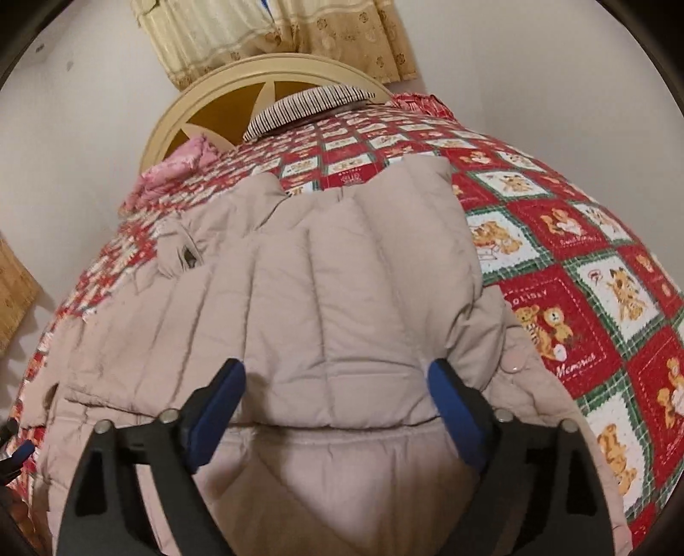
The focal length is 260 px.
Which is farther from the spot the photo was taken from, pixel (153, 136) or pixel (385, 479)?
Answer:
pixel (153, 136)
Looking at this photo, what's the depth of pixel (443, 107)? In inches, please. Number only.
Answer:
40.2
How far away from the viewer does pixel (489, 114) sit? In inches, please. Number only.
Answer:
47.8
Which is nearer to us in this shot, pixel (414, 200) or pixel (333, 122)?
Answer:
pixel (414, 200)
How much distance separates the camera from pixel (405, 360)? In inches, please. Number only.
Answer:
5.0
